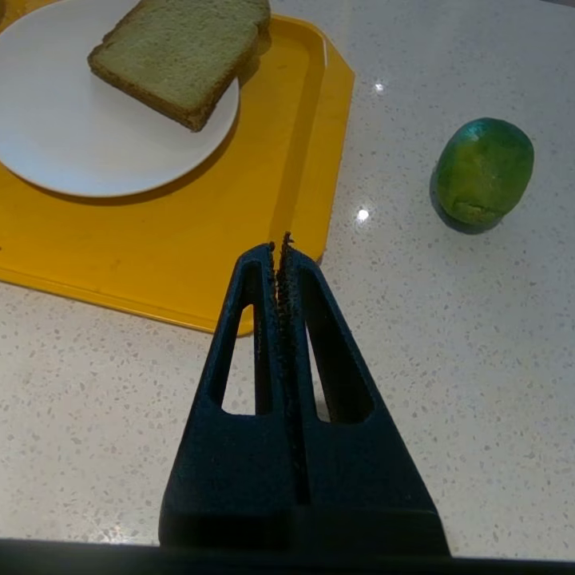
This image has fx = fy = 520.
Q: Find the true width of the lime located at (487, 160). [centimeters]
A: Roughly 5.9 centimeters.
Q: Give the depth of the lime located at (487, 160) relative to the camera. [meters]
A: Roughly 0.341 meters.
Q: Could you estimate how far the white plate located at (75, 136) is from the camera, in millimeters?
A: Roughly 375 millimeters.
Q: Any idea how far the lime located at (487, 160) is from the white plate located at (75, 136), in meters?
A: Roughly 0.287 meters.
